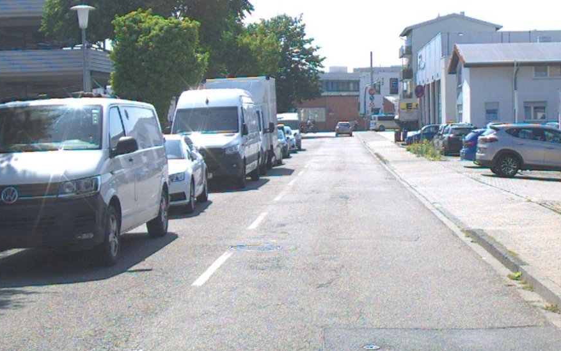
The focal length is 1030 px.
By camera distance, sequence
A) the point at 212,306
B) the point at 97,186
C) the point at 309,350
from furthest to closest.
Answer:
the point at 97,186
the point at 212,306
the point at 309,350

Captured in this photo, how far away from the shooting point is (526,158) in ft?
107

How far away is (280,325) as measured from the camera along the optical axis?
26.8ft

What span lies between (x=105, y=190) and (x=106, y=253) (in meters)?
0.69

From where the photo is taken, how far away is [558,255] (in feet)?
38.1

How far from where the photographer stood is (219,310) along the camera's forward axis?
28.9 feet

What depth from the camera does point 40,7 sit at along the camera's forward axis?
5538 cm

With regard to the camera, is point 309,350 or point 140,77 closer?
point 309,350

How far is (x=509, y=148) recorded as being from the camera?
106 feet

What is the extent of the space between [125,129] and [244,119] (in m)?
15.1

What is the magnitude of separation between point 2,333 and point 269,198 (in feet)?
49.1

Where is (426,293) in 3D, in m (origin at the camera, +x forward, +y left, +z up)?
(9.81, -1.40, -1.07)

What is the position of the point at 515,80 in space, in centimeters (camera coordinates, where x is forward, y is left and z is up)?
(7034, -1625, 625)

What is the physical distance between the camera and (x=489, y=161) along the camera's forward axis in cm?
3251

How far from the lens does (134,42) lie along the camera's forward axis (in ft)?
127

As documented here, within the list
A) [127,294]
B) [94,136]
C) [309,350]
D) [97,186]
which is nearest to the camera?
[309,350]

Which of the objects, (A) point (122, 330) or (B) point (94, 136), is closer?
(A) point (122, 330)

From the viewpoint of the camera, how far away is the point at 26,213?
1150 cm

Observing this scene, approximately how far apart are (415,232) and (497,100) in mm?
56572

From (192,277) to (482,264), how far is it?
3332 mm

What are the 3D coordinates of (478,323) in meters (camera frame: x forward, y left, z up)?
(8.34, -1.61, -1.15)

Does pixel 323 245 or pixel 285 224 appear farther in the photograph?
pixel 285 224

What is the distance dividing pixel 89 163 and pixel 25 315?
3177 mm
